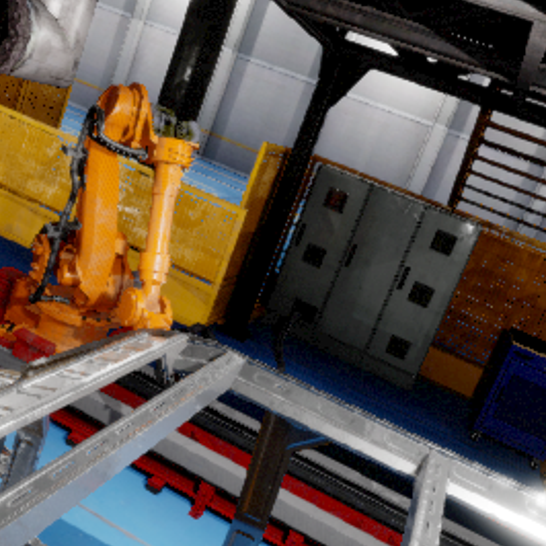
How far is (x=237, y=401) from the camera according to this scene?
20.2ft

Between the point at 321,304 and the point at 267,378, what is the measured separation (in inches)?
251

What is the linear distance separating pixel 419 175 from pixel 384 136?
185cm

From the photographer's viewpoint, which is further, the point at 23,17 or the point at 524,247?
the point at 524,247

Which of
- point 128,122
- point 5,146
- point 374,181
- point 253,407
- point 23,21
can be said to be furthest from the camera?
point 374,181

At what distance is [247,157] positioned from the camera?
79.3ft

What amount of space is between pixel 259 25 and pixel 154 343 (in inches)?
917

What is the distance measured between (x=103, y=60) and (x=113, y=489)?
24.1 metres

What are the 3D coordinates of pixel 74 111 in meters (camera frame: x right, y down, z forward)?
(-7.44, -6.07, 24.53)

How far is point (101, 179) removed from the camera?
4148mm

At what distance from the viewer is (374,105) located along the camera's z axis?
74.0 feet

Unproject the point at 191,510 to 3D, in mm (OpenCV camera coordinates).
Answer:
(-530, 1547, 4345)

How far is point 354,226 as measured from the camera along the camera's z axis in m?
8.15

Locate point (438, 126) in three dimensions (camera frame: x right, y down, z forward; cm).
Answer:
(551, -491, 2177)

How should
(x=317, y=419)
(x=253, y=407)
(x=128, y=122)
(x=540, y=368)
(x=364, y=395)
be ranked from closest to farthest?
(x=317, y=419) → (x=128, y=122) → (x=253, y=407) → (x=540, y=368) → (x=364, y=395)

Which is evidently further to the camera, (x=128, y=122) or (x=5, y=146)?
(x=5, y=146)

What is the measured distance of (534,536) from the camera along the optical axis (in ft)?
5.83

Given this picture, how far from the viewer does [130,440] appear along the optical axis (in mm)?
1385

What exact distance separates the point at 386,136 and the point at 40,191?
1652cm

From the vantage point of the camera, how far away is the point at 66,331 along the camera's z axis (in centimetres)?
469

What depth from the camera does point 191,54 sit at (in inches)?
320

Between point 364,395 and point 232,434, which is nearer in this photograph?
point 232,434

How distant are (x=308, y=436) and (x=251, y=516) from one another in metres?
0.48
